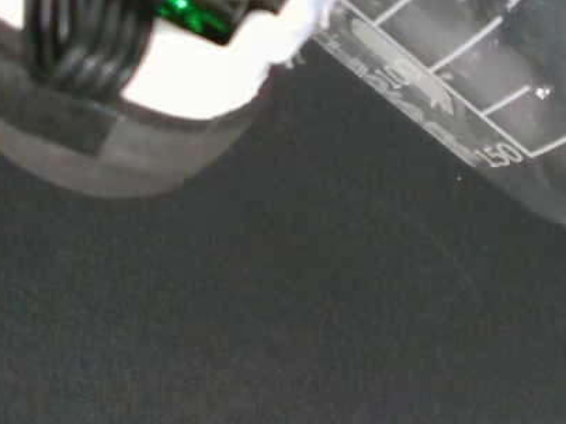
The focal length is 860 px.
### Find the distance between point column 333, row 417 and the camera. Round it. Reply in plain English.
Its depth is about 28 centimetres.

### For this image, determine the depth of point column 290, row 239. Round it. Reply in plain English.
The camera is 28 centimetres from point column 290, row 239.

### How far is point column 79, row 357 from me, looking through this camera? Round it. Reply in plain English.
Point column 79, row 357 sits about 25 centimetres away.

### Check whether the distance from the camera to point column 146, row 423 exceeds 50 centimetres.
Nope

### I'd like the distance from the camera to point column 320, row 125. Round it. Reply in plain English.
Estimated at 28 centimetres.

### Guess how far point column 349, row 125 is from the lens. Round it. Reply in plain English.
Its depth is about 28 centimetres.

